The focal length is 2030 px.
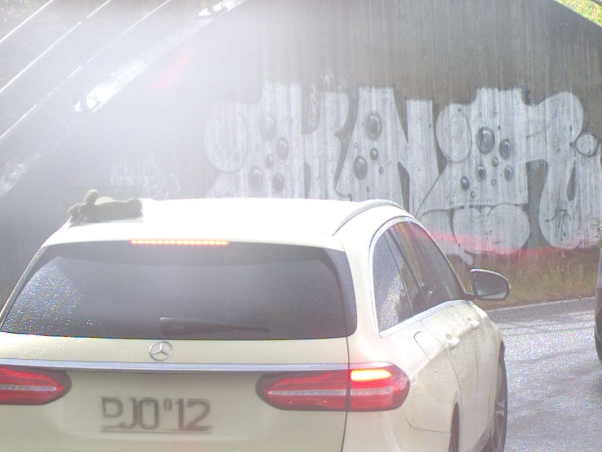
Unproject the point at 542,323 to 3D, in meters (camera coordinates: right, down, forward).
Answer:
(2.21, 0.88, 18.46)

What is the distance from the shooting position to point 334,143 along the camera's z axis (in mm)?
21351

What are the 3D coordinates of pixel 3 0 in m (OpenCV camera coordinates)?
(-3.08, -2.32, 21.08)

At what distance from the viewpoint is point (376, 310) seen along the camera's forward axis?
7.04m

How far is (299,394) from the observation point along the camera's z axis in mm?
6793

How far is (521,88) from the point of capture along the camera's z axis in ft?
77.3

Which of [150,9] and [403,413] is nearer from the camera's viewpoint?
[403,413]

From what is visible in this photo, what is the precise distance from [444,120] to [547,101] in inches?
70.9

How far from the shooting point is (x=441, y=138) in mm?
22569

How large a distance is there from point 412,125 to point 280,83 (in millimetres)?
2230

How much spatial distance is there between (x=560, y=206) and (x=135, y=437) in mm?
17593

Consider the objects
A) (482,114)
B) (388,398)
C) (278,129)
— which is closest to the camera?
(388,398)

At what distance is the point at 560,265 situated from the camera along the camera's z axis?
78.0ft

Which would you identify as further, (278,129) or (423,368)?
(278,129)

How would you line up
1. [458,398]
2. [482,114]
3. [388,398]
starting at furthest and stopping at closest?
1. [482,114]
2. [458,398]
3. [388,398]

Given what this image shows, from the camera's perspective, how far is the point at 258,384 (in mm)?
6724

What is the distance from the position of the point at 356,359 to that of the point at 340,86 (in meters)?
14.7

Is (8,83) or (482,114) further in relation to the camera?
(482,114)

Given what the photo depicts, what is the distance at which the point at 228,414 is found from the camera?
6829mm

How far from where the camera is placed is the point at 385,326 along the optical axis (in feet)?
23.5

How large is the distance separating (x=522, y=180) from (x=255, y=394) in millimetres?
16955

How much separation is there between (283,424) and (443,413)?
73 centimetres

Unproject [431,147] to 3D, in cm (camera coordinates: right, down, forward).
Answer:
(145, -86, 2248)
